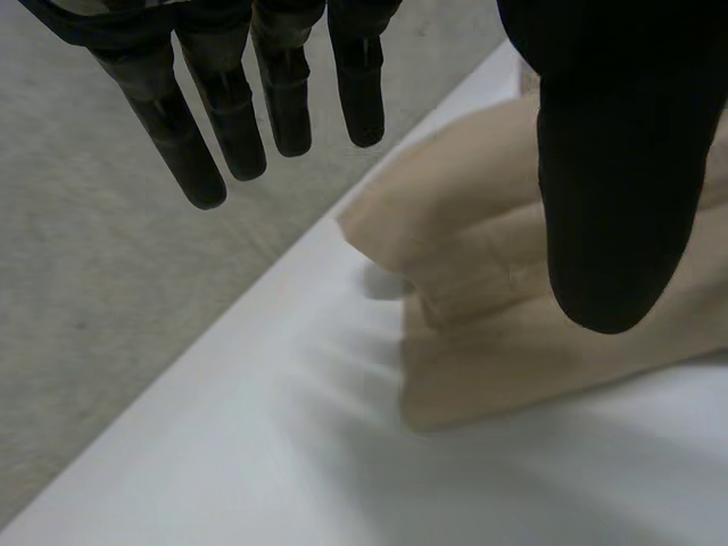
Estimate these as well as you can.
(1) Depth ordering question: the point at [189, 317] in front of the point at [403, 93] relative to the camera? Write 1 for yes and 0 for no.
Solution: 1
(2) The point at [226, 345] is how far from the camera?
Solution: It's about 45.1 cm away.
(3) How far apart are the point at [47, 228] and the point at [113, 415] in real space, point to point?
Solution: Looks like 21.4 cm.
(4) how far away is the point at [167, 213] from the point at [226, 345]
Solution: Best guess: 18.1 cm.
